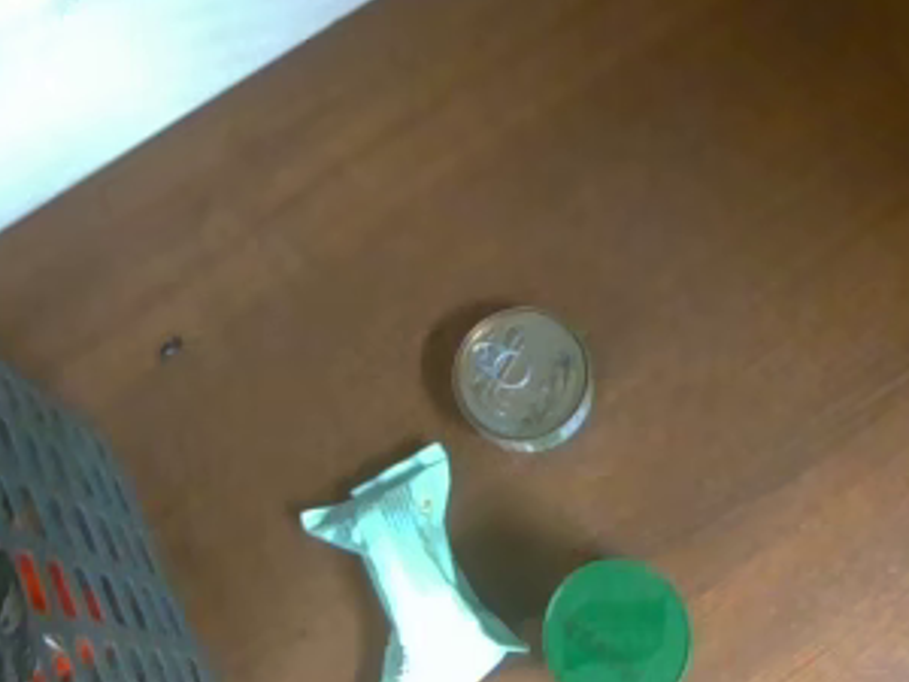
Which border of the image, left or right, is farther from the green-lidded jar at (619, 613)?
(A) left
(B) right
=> A
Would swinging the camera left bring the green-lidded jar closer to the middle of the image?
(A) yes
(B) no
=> B
